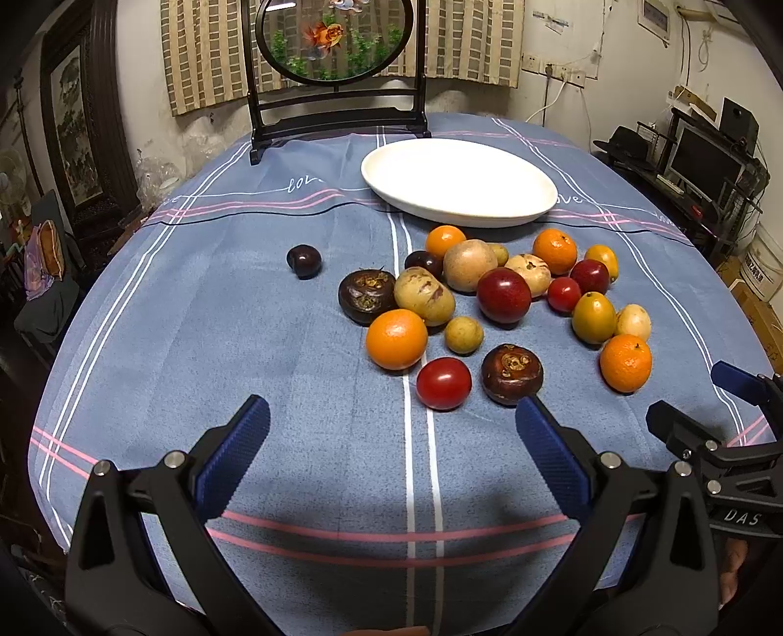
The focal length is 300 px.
What are the coordinates, in centimetres, of the tangerine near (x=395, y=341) in a camera-centered frame with axes x right, y up, z backward?
Answer:
(0.3, -1.8, -17.5)
